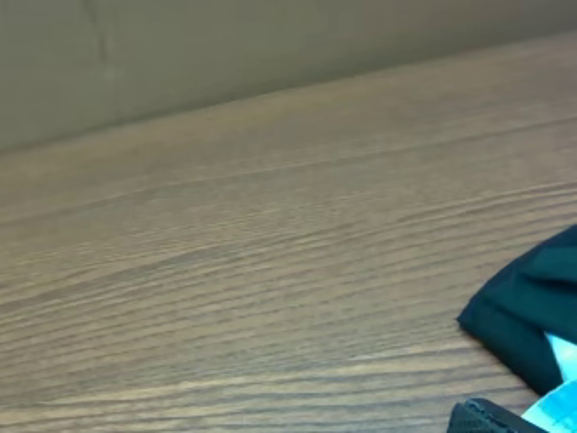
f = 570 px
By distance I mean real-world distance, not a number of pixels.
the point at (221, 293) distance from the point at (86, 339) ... 9.3 cm
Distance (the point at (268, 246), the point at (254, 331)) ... 8.2 cm
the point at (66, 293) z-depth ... 38.6 cm
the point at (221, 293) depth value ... 36.8 cm
